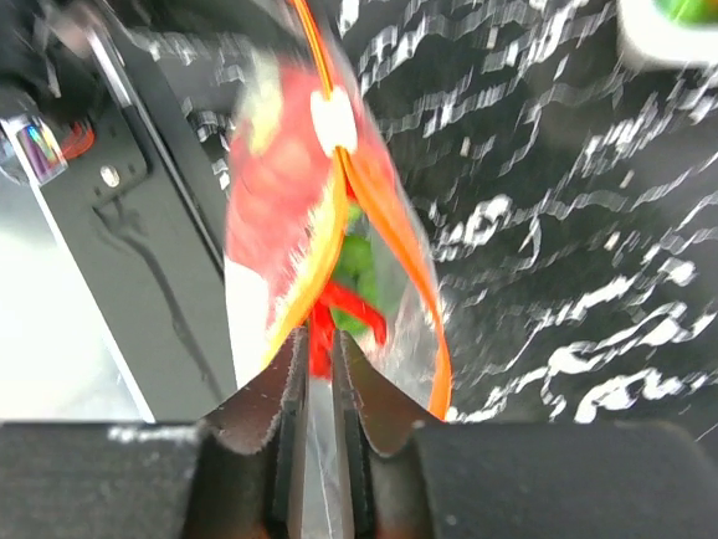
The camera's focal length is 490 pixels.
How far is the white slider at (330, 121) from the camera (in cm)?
14.0
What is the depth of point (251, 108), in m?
0.190
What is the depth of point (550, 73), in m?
0.382
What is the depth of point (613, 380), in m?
0.378
